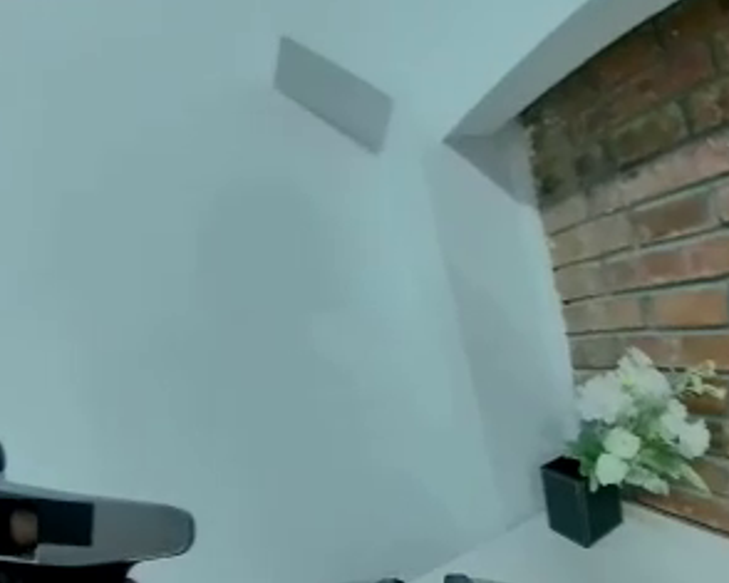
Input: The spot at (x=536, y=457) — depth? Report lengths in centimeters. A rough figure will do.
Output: Roughly 59 cm from the viewpoint.
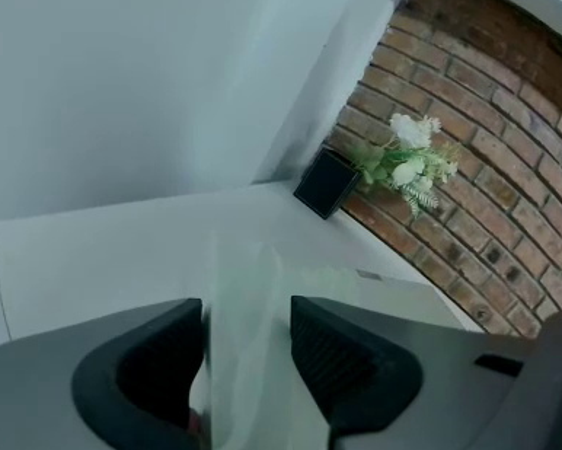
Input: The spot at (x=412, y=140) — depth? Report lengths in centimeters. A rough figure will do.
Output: Roughly 36 cm from the viewpoint.
